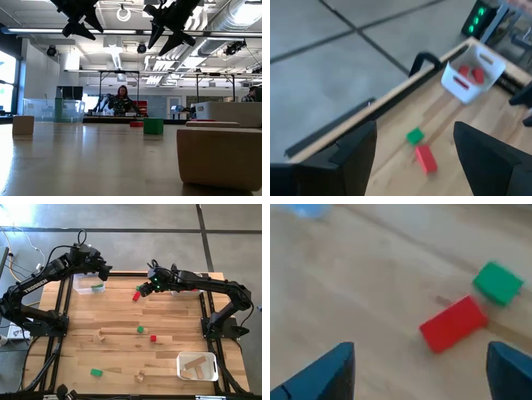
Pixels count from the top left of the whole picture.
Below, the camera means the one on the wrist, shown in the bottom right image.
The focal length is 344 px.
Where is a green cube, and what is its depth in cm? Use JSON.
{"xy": [498, 282], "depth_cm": 32.1}
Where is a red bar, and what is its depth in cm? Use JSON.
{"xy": [452, 324], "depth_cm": 32.9}
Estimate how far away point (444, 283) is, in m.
0.358
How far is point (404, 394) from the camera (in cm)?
33.3
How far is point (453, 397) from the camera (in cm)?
32.0
